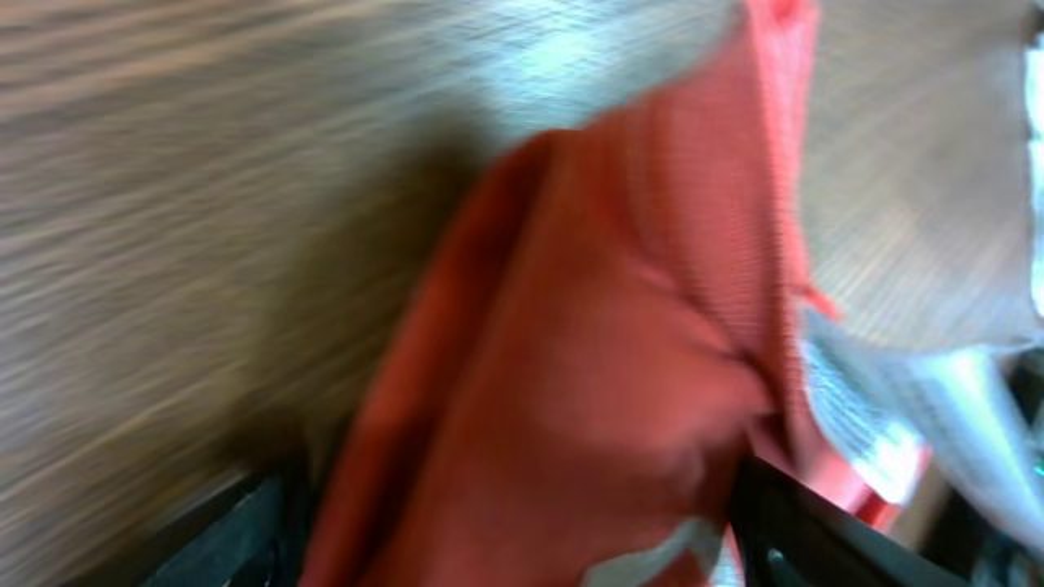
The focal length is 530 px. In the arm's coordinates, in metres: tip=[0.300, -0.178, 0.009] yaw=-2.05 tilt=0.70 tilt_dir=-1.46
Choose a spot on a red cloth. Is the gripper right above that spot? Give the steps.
Red cloth: pixel (589, 377)
Where the gripper would land: (517, 482)
Offset right in the image ≈ 0.006 m
Offset up in the image ≈ 0.021 m
Image right, in the arm's axes = (cos(yaw), sin(yaw)) = (cos(-2.05), sin(-2.05)) = (-0.461, -0.887)
Image up, in the arm's axes = (-sin(yaw), cos(yaw)) = (0.887, -0.461)
Move = offset right × image right + offset up × image up = 0.006 × (-0.461, -0.887) + 0.021 × (0.887, -0.461) = (0.016, -0.015) m
New position = tip + move = (0.300, -0.178) + (0.016, -0.015) = (0.316, -0.193) m
Distance to move = √(0.016² + (-0.015)²) = 0.022 m
Lined up (within 0.02 m)? 0.022 ≥ 0.02, so no
